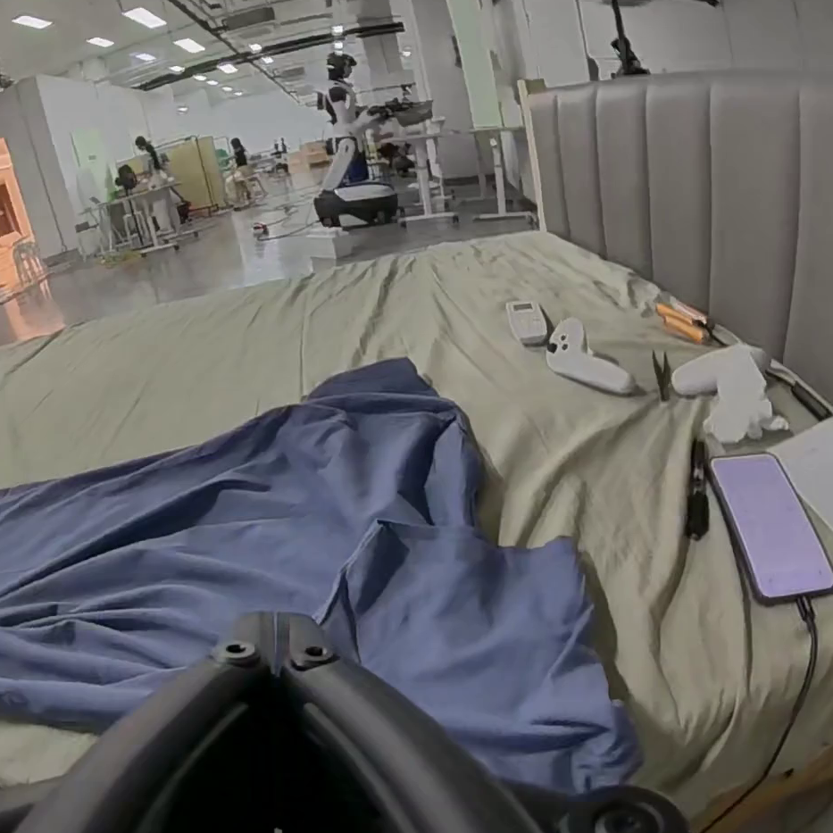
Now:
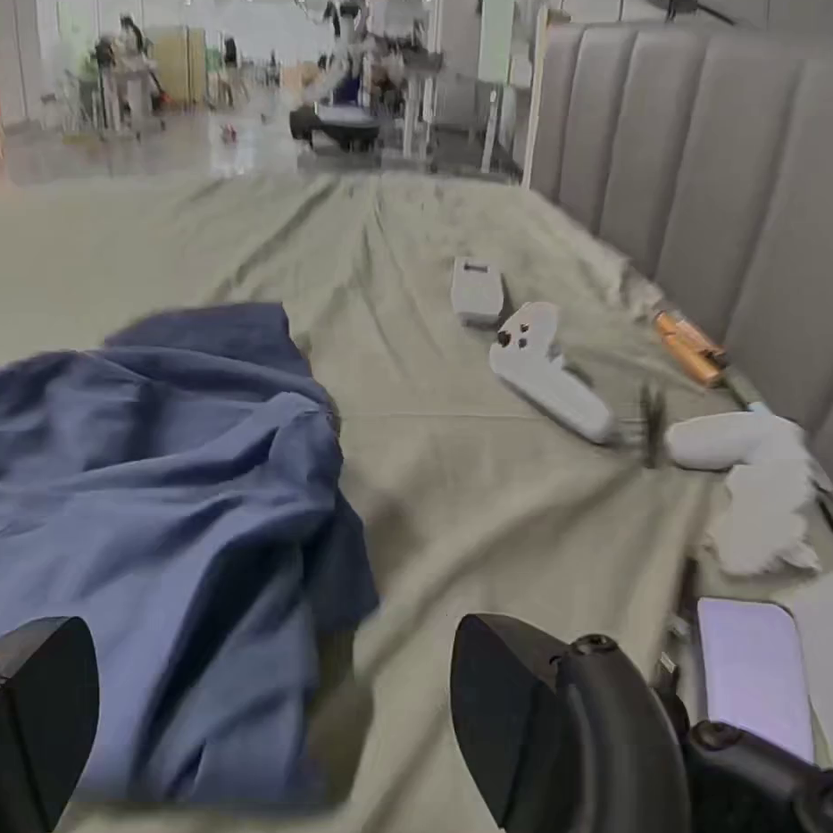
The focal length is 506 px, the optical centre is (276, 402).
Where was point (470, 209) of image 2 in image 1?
[504, 261]
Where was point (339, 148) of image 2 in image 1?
[367, 224]
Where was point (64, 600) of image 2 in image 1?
[356, 526]
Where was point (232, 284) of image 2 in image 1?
[360, 353]
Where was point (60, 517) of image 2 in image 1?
[328, 493]
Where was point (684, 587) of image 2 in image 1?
[694, 456]
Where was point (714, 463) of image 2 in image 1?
[706, 388]
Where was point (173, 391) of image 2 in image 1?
[361, 416]
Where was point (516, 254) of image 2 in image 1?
[548, 288]
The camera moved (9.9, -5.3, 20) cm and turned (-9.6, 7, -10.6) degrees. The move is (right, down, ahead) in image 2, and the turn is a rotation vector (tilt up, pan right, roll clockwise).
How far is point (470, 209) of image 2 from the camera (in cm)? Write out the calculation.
Same point in image 1: (504, 261)
Lens distortion: too large to triangulate
Depth ≈ 75.1 cm
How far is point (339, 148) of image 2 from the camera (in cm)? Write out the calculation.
Same point in image 1: (367, 224)
Lens distortion: too large to triangulate
Depth ≈ 364.9 cm
